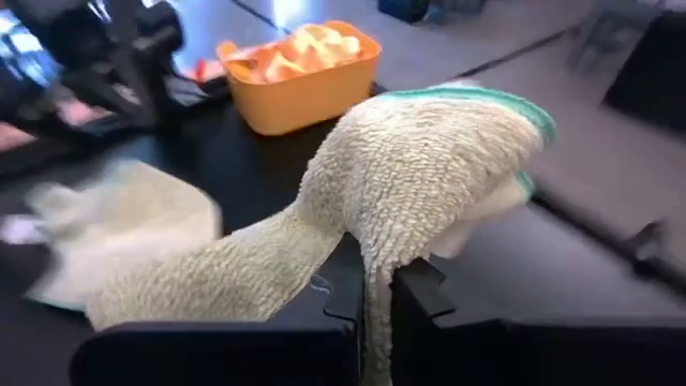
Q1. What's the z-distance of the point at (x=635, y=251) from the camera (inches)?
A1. Roughly 18.3 inches.

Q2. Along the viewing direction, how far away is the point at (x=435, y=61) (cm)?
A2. Roughly 272.0 centimetres.

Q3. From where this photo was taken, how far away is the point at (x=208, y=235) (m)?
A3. Maybe 0.464 metres.

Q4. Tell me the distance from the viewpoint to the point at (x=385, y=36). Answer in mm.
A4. That's 3036 millimetres.

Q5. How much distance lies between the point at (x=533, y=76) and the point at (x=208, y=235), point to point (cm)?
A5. That's roughly 278.5 centimetres.

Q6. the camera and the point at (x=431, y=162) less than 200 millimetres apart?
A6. yes

